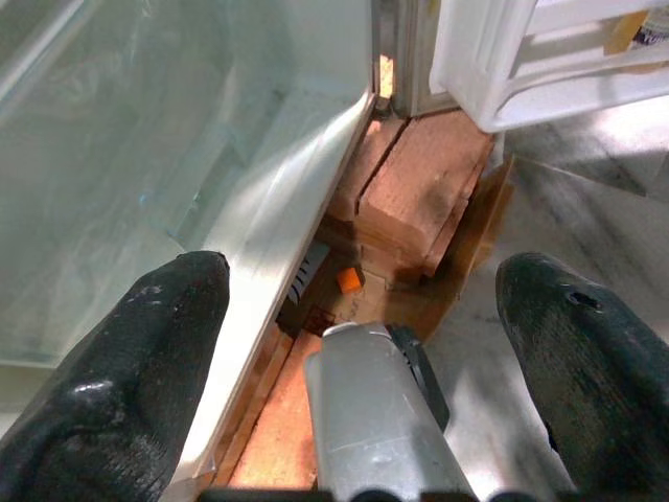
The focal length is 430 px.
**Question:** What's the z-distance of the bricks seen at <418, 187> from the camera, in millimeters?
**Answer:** 469 mm or so.

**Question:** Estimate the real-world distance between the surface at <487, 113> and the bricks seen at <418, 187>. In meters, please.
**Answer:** 0.121 m

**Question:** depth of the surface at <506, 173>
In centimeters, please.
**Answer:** Looks like 63.6 cm.

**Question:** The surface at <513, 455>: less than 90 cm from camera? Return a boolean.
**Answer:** True

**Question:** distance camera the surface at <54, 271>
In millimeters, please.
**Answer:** 275 mm.

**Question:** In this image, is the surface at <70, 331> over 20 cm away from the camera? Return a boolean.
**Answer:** True

